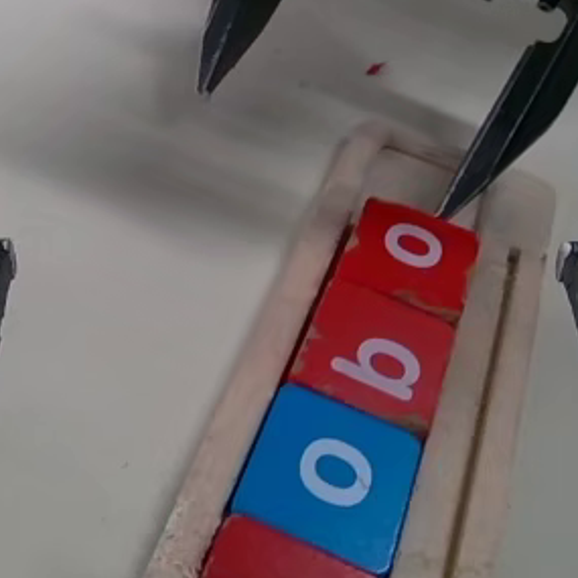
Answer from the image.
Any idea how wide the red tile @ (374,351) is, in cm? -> 3.1 centimetres
